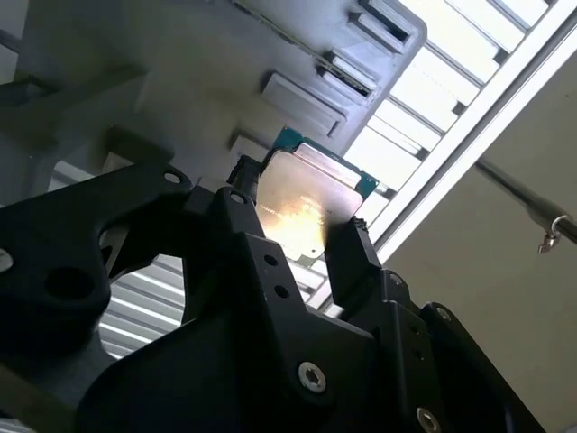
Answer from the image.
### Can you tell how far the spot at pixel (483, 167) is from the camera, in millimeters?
547 mm

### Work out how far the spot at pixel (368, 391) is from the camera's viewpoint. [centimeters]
7.3 cm

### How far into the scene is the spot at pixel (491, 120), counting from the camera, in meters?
0.259 m

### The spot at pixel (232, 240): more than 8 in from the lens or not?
No

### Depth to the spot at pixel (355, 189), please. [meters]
0.140 m

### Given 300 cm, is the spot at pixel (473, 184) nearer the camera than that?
Yes

